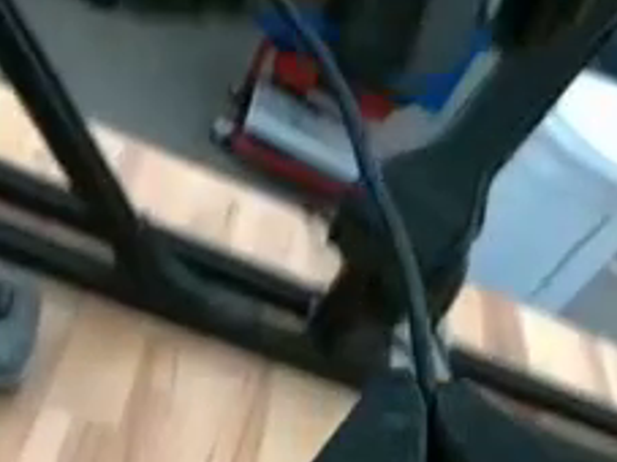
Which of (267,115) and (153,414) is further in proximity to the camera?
(267,115)

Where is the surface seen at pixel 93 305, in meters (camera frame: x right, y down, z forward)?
(-0.137, 0.048, 0.568)

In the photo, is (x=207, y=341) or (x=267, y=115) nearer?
(x=207, y=341)

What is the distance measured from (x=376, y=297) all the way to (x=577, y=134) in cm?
119.9

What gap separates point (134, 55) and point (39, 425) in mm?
1934

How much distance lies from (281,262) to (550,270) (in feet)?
4.25

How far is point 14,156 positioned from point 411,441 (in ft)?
1.97

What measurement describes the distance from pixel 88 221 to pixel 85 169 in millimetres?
79

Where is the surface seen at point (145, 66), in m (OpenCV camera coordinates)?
(-0.417, -0.421, 2.293)

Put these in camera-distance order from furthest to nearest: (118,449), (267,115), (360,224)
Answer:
1. (267,115)
2. (360,224)
3. (118,449)

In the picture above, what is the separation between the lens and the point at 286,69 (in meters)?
2.13

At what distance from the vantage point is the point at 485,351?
0.70 meters

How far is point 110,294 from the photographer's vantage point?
574 mm

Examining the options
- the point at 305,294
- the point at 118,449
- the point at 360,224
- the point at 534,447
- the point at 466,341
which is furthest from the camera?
the point at 466,341

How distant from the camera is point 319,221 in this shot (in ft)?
2.45

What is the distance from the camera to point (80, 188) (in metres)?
0.53

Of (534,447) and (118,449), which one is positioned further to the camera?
(118,449)

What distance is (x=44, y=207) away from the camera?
594 mm

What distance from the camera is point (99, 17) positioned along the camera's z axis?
2373 millimetres

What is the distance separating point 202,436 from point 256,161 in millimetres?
1655

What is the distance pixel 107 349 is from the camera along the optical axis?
1.792 ft

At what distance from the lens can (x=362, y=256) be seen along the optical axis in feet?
1.86

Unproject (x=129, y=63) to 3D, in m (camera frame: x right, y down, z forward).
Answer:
(-0.455, -0.424, 2.273)
